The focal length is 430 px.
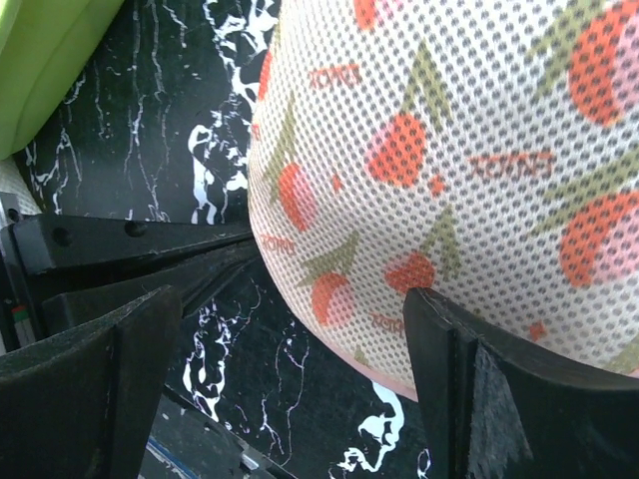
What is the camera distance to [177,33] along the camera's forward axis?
0.248 meters

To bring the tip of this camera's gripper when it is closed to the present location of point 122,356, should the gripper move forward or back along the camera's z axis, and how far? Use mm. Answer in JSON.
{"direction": "back", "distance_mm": 52}

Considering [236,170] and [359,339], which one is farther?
[236,170]

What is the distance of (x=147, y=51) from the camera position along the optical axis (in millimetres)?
264

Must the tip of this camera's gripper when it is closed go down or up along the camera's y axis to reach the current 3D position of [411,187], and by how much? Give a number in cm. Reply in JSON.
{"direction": "up", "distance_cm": 3.5}

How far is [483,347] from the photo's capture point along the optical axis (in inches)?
3.47

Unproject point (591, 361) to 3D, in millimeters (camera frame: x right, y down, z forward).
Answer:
(81, 36, 128)

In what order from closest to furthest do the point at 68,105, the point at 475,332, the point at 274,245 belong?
the point at 475,332 → the point at 274,245 → the point at 68,105

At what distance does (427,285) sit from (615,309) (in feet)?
0.176

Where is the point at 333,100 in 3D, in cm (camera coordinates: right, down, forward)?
(0.5, -4.6, 14.2)

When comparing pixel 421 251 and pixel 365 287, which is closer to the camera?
pixel 421 251

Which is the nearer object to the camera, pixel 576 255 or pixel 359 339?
pixel 576 255

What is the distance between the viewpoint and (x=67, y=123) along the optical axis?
32.8 cm

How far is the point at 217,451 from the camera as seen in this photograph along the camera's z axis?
340 mm

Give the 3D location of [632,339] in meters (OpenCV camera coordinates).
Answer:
(0.089, 0.029, 0.123)

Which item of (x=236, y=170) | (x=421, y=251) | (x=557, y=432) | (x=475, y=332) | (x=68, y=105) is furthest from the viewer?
(x=68, y=105)

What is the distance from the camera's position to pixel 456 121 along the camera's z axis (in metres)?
0.124

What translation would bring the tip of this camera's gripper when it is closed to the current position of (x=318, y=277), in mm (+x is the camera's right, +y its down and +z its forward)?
(9, -3, 32)

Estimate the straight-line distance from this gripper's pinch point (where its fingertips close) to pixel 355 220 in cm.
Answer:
3.5

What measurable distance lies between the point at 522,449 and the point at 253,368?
236 millimetres

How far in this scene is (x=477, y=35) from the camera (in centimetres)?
11.5

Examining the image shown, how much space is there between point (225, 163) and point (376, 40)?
0.145 m

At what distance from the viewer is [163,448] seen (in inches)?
15.08

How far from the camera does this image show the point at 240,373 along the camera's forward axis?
0.296 metres

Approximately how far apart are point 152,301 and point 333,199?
7.1cm
